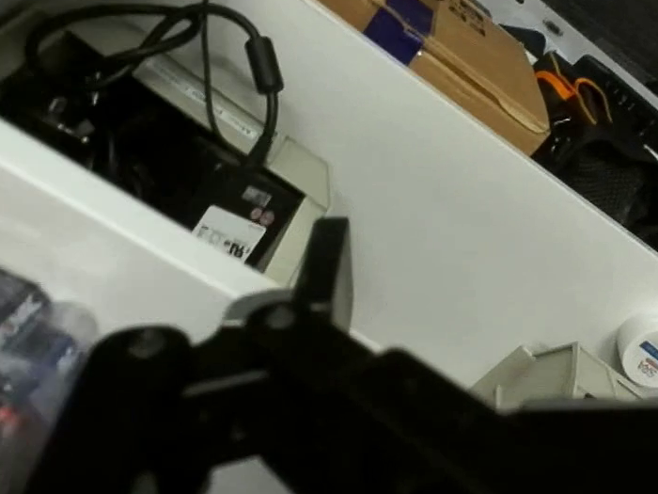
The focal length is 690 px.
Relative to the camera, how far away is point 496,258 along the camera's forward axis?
635mm

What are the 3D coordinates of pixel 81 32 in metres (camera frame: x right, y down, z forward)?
(-0.153, -0.135, 0.458)

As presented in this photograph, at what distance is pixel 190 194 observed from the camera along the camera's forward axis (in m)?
0.471

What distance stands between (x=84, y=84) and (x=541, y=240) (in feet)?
1.301

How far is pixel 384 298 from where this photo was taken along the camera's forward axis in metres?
0.680

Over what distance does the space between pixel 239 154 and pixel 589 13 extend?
1678mm

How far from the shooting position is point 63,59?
0.464 metres

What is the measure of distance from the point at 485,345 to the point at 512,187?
175 millimetres

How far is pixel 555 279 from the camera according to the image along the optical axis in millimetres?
633

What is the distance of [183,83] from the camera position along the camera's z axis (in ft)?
1.609

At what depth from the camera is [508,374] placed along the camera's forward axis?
678mm

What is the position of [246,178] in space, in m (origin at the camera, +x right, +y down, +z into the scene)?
(-0.053, -0.046, 0.472)

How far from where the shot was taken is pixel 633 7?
5.925 ft

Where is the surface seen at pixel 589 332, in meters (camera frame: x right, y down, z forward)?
(0.256, 0.085, 0.652)

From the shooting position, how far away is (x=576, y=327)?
0.653 metres

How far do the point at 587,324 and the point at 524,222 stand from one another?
0.127 metres

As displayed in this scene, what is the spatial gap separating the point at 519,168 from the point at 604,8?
1500 mm

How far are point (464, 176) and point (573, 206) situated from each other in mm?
103
